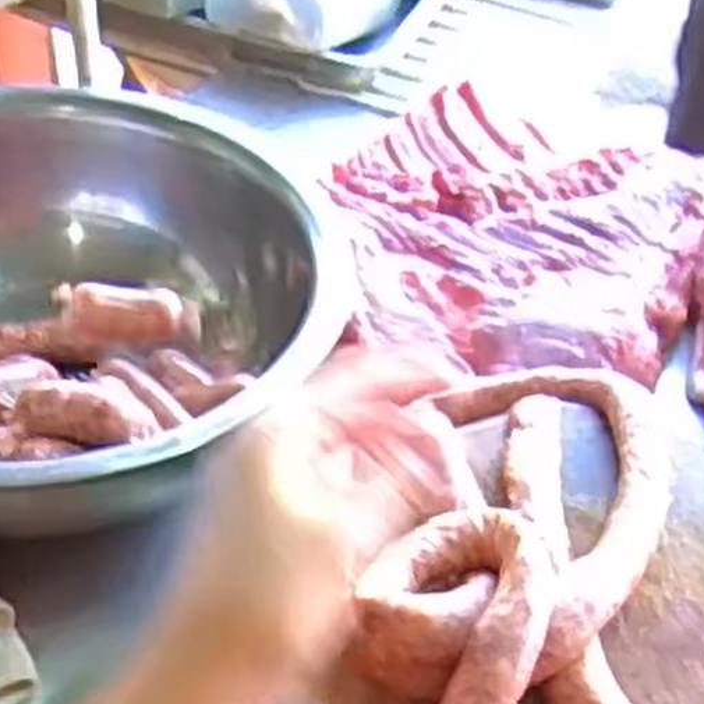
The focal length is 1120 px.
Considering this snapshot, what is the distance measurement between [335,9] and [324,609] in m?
0.89

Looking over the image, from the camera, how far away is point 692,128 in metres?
2.05

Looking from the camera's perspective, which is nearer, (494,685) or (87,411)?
(494,685)

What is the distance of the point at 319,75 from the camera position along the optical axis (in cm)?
111.1

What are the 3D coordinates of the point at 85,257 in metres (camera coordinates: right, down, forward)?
(-0.179, -0.062, 0.776)

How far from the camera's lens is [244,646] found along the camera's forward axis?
1.007 ft

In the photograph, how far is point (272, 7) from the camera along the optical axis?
109.0 cm

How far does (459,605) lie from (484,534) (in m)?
0.05

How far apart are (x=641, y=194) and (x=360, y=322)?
26.1 cm

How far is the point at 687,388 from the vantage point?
824 millimetres

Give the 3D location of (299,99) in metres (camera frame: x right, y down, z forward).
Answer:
(-0.051, -0.242, 1.139)

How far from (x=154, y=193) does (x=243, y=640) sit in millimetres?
487

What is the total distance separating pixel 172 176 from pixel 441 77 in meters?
0.47

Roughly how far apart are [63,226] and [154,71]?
0.42 m

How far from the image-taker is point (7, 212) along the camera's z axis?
758 mm

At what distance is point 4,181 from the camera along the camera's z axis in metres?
0.75

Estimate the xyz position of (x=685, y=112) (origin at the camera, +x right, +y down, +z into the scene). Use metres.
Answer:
(0.593, -0.419, 2.046)

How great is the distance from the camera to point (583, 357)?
0.79m

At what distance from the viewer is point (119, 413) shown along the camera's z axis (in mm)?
594

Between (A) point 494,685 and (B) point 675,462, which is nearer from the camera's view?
(A) point 494,685
